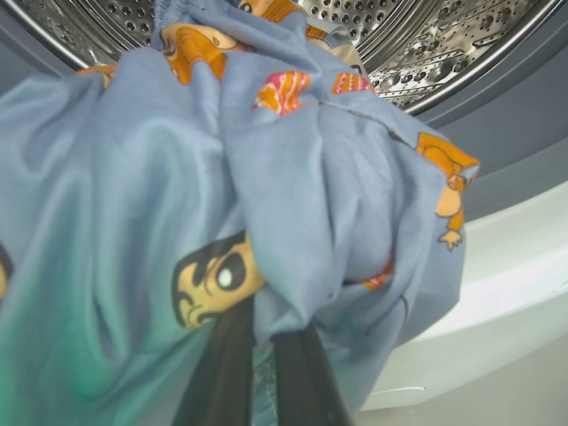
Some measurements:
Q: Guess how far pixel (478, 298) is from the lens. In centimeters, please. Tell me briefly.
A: Relative to the camera, pixel (478, 298) sits at a depth of 16.7 cm.
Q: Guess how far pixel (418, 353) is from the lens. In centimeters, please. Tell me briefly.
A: Relative to the camera, pixel (418, 353) sits at a depth of 20.0 cm.
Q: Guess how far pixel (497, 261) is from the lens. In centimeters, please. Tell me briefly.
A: Relative to the camera, pixel (497, 261) sits at a depth of 15.4 cm.
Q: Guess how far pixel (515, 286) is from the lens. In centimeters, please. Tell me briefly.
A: Relative to the camera, pixel (515, 286) sits at a depth of 16.2 cm.
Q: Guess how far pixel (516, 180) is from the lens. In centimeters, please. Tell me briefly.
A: Relative to the camera, pixel (516, 180) sits at a depth of 11.4 cm.
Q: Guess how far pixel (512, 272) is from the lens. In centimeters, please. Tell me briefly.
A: Relative to the camera, pixel (512, 272) sits at a depth of 16.0 cm.
